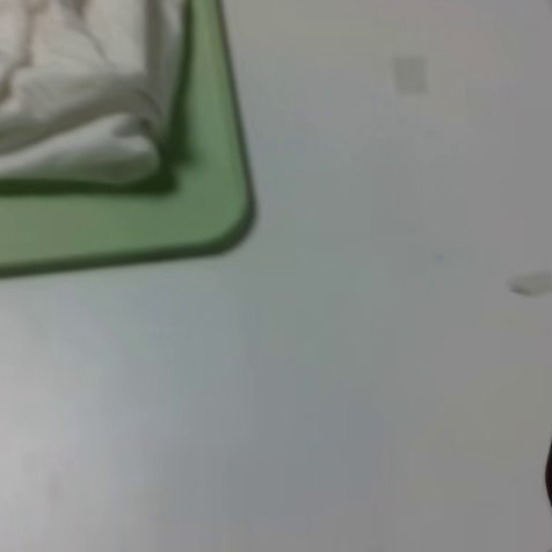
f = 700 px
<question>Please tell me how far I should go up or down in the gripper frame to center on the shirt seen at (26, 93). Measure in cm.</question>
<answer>Up 1.6 centimeters.</answer>
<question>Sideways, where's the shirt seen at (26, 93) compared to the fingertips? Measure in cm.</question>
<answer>Left 11.4 centimeters.</answer>
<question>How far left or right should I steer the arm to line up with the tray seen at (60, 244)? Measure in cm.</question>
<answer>Left 10.4 centimeters.</answer>
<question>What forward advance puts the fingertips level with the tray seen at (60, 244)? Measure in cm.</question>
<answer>30.2 centimeters.</answer>
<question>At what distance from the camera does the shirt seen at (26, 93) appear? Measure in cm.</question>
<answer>39.4 centimeters.</answer>
